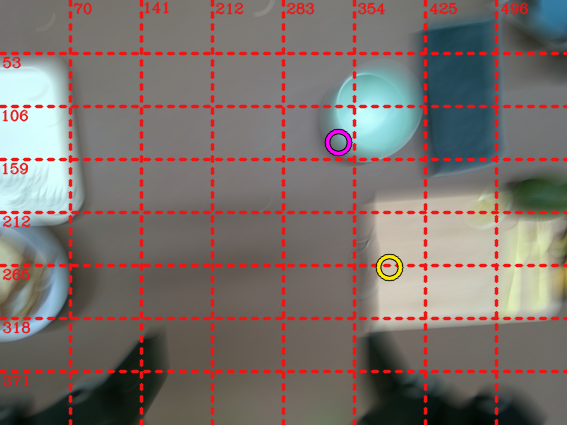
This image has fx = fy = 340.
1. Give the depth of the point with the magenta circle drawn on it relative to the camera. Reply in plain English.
The depth is 581 mm.
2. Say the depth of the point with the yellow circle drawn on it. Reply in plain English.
607 mm or so.
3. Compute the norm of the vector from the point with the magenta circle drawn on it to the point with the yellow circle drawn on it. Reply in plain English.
~238 mm
